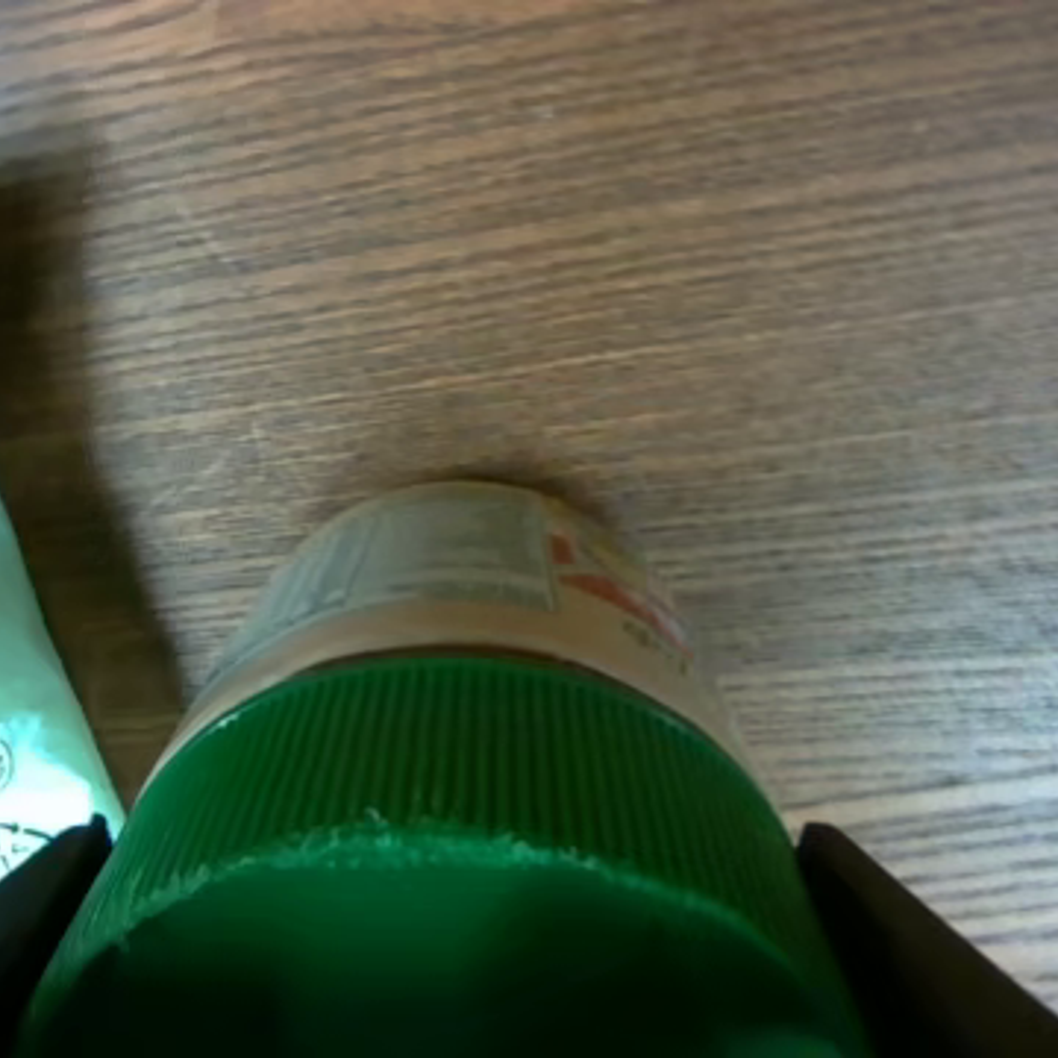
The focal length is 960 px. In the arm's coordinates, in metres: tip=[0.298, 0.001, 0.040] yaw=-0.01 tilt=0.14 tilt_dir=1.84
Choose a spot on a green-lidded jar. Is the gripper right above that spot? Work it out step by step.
Green-lidded jar: at (454, 850)
Going straight down, the gripper lands at: (464, 654)
Gap right in the picture ≈ 0.003 m
Gap up in the picture ≈ 0.027 m (as if seen from straight overhead; perspective puts the point's pixel below the landing spot)
Picture right, in the arm's axes = (cos(yaw), sin(yaw)) = (cos(-0.01), sin(-0.01)) = (1.000, -0.010)
Picture up, in the arm's axes = (-sin(yaw), cos(yaw)) = (0.010, 1.000)
Move = gap right * picture right + gap up * picture up = 0.003 * (1.000, -0.010) + 0.027 * (0.010, 1.000) = (0.003, 0.027) m
New position = tip + move = (0.298, 0.001) + (0.003, 0.027) = (0.301, 0.028) m
Distance to move = sqrt(0.003^2 + 0.027^2) = 0.027 m
Lined up (within 0.02 m)? 0.027 >= 0.02, so no
